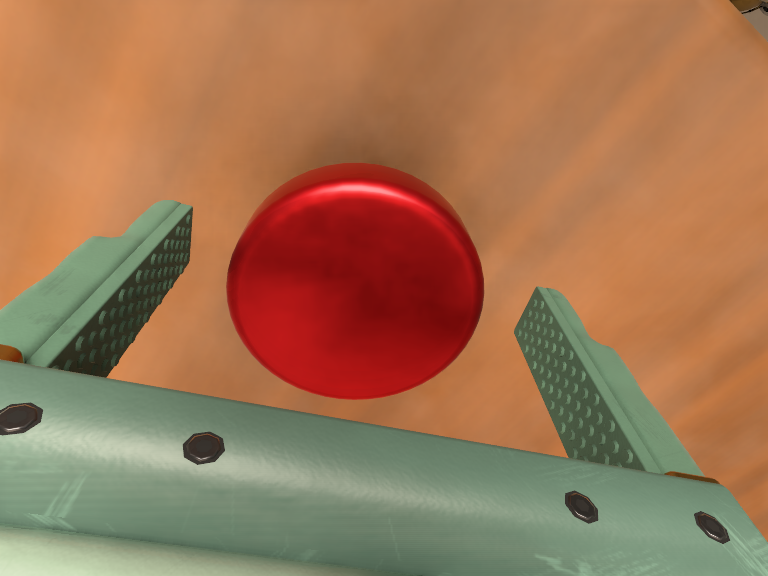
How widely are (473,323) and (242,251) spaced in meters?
0.064

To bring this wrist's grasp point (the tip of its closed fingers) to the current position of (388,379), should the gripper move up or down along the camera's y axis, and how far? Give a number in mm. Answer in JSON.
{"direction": "down", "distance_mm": 32}

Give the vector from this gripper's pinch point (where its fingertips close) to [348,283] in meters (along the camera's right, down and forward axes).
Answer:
(-0.004, 0.003, -0.032)

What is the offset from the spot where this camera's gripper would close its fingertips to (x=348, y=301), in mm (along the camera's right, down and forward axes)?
(-4, 8, -29)

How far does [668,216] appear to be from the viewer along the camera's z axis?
18.7 cm

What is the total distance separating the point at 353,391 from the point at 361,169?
0.065 m

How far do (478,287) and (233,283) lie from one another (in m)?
0.064

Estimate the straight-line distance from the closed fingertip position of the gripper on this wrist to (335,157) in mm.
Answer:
47

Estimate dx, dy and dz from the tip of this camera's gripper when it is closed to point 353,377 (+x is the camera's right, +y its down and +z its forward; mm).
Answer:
(-3, 31, -16)

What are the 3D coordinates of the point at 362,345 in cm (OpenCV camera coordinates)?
(-0.6, 1.6, 13.1)

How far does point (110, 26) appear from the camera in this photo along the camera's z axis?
14.5cm

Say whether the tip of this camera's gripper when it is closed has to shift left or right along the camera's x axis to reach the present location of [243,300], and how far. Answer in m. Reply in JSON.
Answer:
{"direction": "left", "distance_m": 0.031}

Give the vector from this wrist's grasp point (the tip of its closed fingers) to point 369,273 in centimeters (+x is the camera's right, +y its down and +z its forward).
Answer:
(0.2, 0.1, -3.3)

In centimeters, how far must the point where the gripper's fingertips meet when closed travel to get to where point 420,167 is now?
4.8

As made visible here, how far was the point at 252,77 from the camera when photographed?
0.154m

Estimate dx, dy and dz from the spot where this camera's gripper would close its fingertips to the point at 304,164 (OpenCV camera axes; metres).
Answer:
(-0.023, -0.040, 0.017)

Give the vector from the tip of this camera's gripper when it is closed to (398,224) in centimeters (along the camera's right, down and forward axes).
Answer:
(0.9, -1.1, -4.0)

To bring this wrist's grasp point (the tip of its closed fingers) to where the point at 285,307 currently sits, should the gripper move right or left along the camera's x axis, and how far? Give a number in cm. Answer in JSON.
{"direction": "left", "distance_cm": 2.1}

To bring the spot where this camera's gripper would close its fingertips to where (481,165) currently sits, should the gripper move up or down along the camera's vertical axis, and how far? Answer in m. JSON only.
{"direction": "up", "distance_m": 0.041}

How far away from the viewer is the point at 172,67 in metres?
0.152
